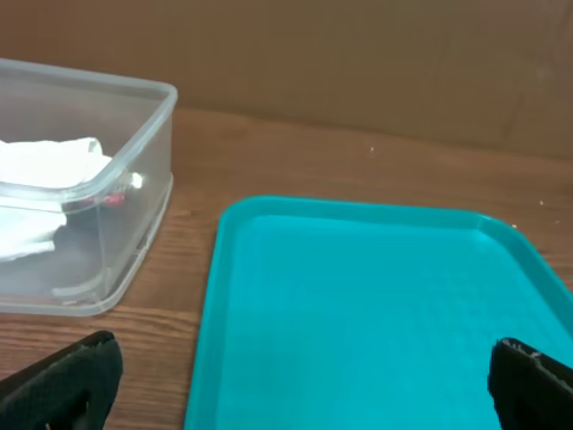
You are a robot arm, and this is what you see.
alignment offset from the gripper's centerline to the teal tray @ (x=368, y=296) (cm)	5.0 right / 12.5 down
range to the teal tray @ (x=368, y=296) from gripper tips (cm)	22.8
